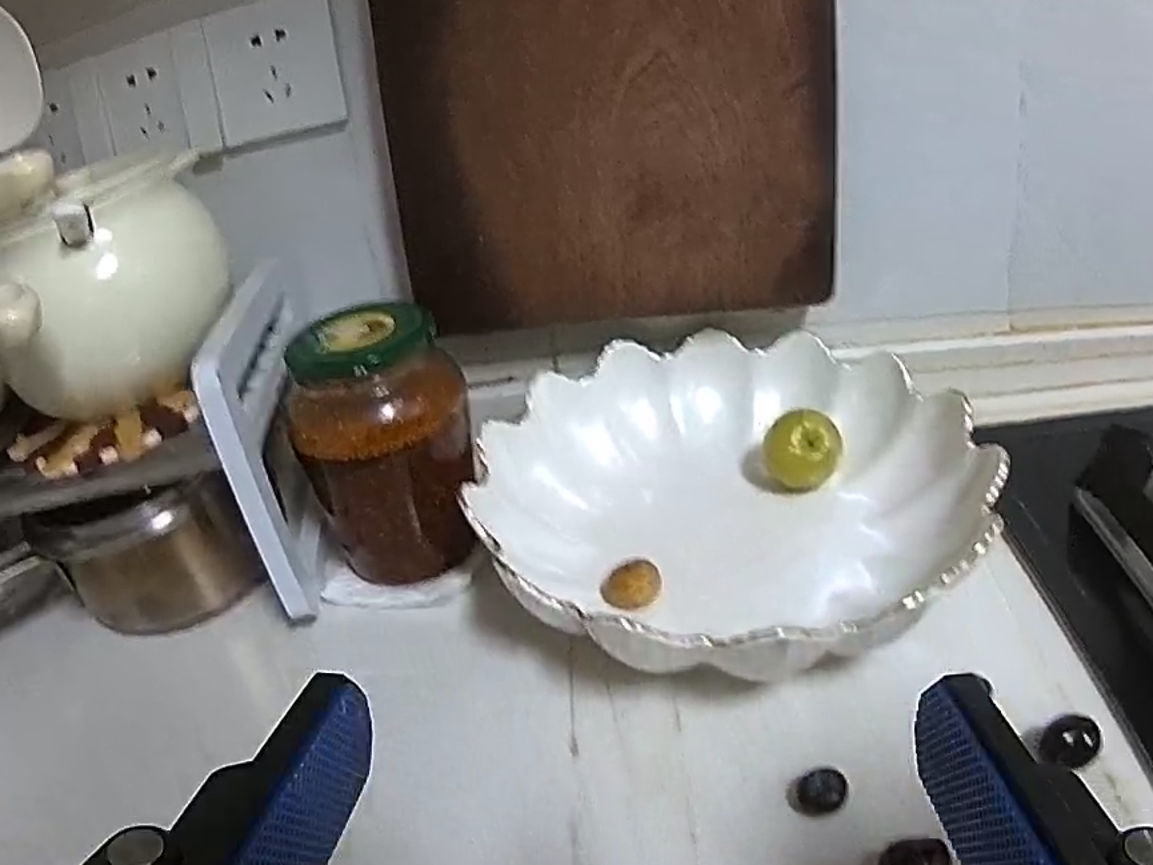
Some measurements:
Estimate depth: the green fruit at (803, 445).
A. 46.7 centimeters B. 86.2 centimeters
A
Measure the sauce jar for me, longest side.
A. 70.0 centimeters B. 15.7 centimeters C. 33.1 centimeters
B
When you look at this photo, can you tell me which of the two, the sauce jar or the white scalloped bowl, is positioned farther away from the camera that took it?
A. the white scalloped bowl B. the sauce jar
A
